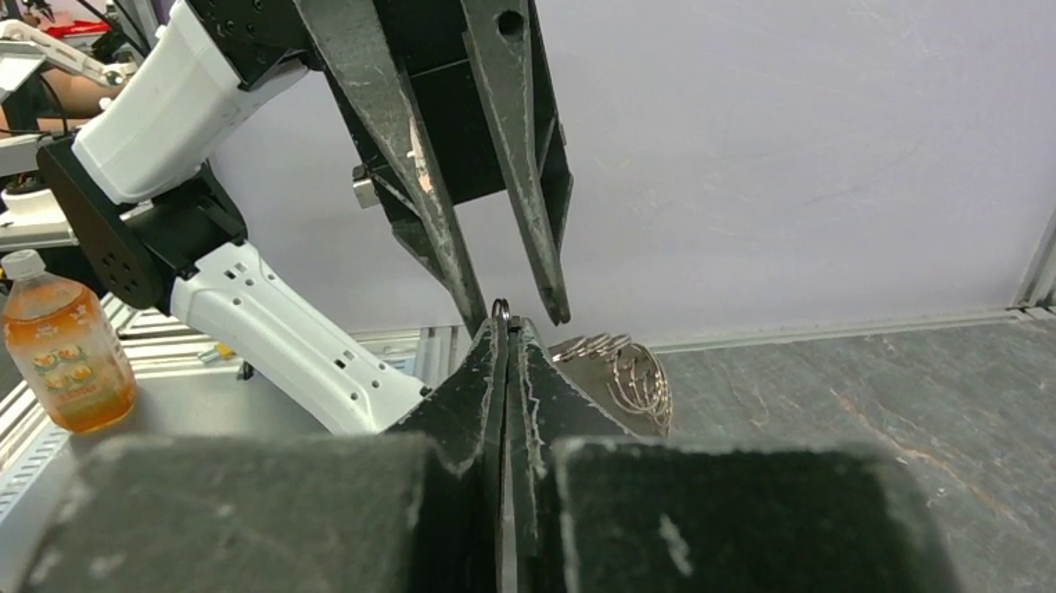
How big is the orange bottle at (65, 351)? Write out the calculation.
Physical span ≈ 20.6 cm
Endpoints: (17, 252), (103, 427)
Span in the image = sqrt((103 - 17)^2 + (427 - 252)^2) = 195 px
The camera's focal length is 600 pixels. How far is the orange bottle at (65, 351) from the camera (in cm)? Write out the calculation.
Distance from the camera = focal length * physical span / span in the image = 600 * 20.6 / 195 = 63.4 cm
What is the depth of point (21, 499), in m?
0.58
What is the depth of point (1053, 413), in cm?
58.8
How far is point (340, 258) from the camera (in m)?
0.73
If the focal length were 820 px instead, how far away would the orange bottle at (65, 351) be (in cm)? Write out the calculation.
Distance from the camera = focal length * physical span / span in the image = 820 * 20.6 / 195 = 86.6 cm
